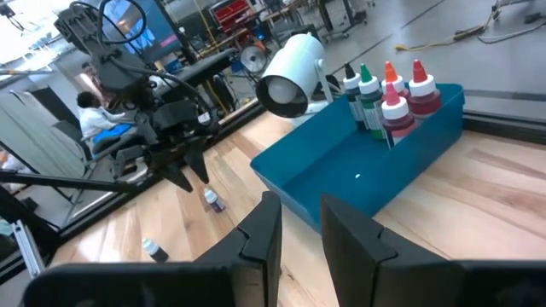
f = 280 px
Operator: how far left right up down to get on the red nozzle at (420, 73)
Measure in centimeters. A rough figure will do. Return JSON. Positive means left and up.
Robot: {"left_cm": -16, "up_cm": 3}
Operator: Compute the lateral displacement of the small bottle at (398, 122) from the center of the fingertips. Measure in centimeters. A rough figure will do. Return JSON. Count left as positive.
Robot: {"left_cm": -13}
